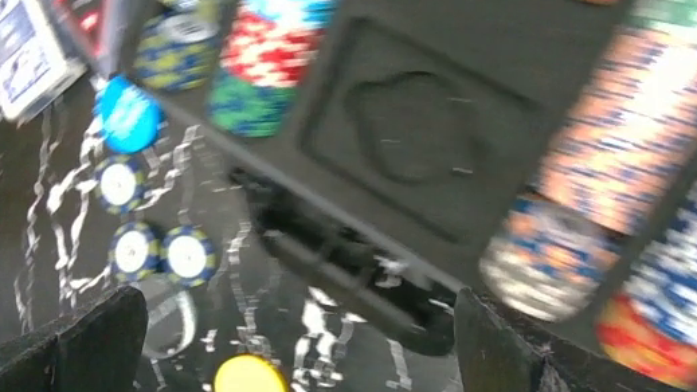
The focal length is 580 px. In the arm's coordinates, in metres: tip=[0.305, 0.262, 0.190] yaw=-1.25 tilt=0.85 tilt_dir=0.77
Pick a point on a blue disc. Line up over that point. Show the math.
Blue disc: pixel (129, 112)
Where the gripper would land: (427, 241)
Offset right in the image ≈ -0.210 m
Offset up in the image ≈ 0.067 m
Image right, in the arm's axes = (cos(yaw), sin(yaw)) = (cos(-1.25), sin(-1.25)) = (0.315, -0.949)
Image up, in the arm's axes = (-sin(yaw), cos(yaw)) = (0.949, 0.315)
Move = offset right × image right + offset up × image up = -0.210 × (0.315, -0.949) + 0.067 × (0.949, 0.315) = (-0.003, 0.220) m
Target = tip + move = (0.305, 0.262) + (-0.003, 0.220) = (0.302, 0.482) m
Length of the move = √((-0.003)² + 0.220²) = 0.220 m
Lined up before moving (within 0.02 m)? 0.220 ≥ 0.02, so no
